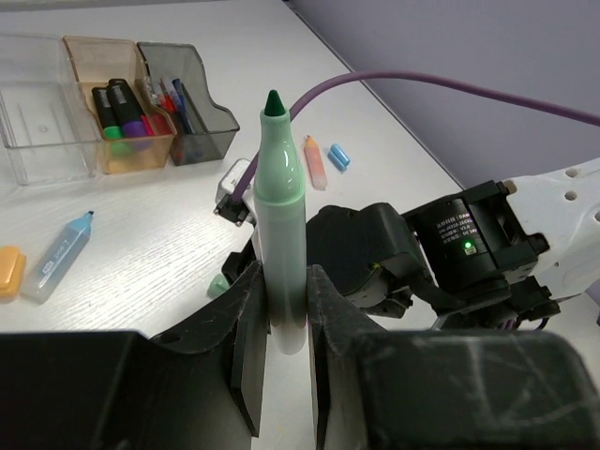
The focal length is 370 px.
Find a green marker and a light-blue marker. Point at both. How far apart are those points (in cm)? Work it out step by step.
Green marker: at (279, 187), depth ≈ 9.1 cm
Light-blue marker: at (61, 255), depth ≈ 35.0 cm
Offset in the image plane ≈ 23.0 cm
Depth offset = 35.0 − 9.1 = 25.9 cm
Distance = √(offset in the image plane² + depth offset²) = √(23.0² + 25.9²) = 34.6 cm
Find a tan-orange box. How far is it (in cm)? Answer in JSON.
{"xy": [112, 155], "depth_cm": 40.0}
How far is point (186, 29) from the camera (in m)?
0.625
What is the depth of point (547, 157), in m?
0.688
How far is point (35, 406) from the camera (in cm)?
3.1
